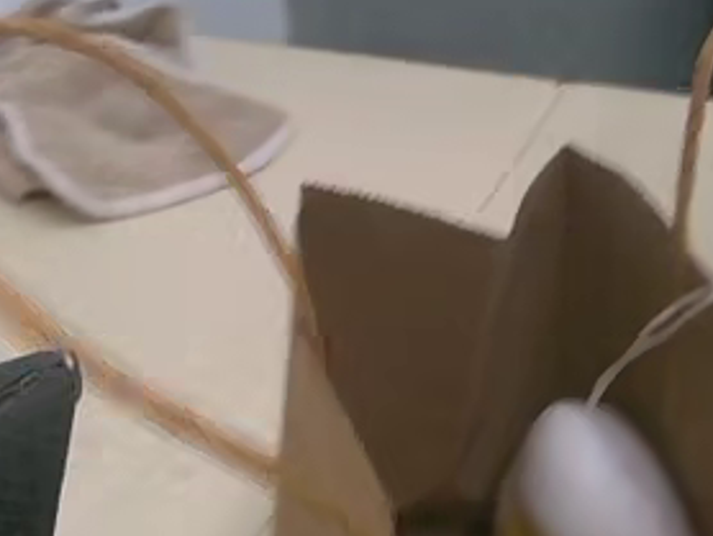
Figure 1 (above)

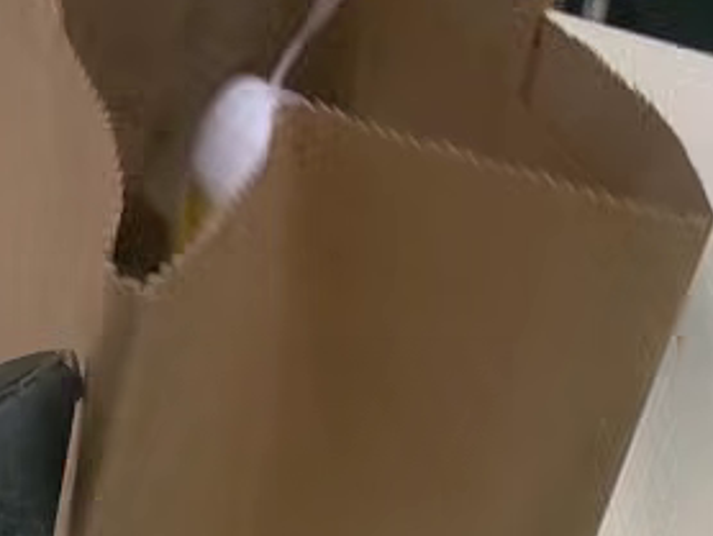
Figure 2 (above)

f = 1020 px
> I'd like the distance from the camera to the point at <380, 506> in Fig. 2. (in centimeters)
About 14.2 centimetres
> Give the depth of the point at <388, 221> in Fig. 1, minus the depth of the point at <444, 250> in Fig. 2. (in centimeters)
13.4 centimetres
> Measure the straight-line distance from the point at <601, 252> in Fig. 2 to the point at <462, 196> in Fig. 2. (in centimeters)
About 2.0 centimetres
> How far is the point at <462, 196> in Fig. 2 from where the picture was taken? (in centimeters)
About 11.9 centimetres
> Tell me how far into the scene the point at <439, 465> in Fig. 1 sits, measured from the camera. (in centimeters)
About 30.3 centimetres
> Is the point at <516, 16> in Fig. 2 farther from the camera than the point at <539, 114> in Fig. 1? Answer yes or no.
No
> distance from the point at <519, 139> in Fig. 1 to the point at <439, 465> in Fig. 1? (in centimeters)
About 39.3 centimetres
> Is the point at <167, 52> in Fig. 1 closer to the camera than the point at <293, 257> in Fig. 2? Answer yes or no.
No
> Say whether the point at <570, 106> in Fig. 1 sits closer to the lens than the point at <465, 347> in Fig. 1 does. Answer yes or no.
No
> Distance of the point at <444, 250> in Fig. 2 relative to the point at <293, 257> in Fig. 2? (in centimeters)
About 1.8 centimetres
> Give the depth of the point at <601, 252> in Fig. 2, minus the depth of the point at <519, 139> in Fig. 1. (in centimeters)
-53.5 centimetres
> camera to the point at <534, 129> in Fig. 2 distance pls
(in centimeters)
About 17.5 centimetres
